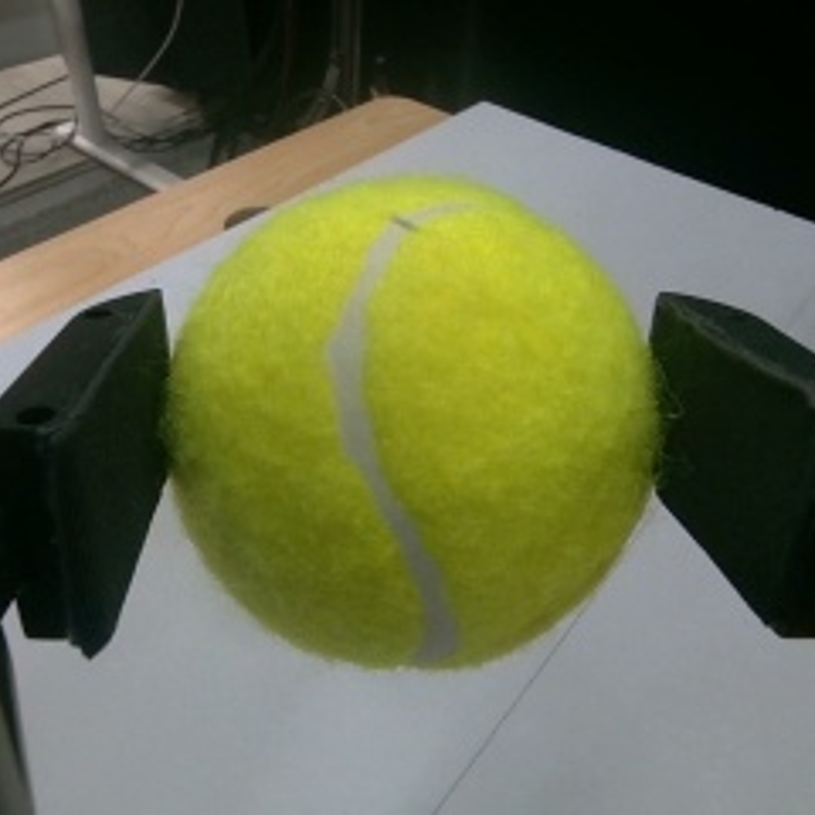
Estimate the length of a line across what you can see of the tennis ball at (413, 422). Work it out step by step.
Actual size ≈ 6.7 cm
Edges: (164, 422), (657, 422)
Size in the image = 657 - 164 = 493 px
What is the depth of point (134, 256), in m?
0.476
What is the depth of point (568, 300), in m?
0.092
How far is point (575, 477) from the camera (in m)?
0.089
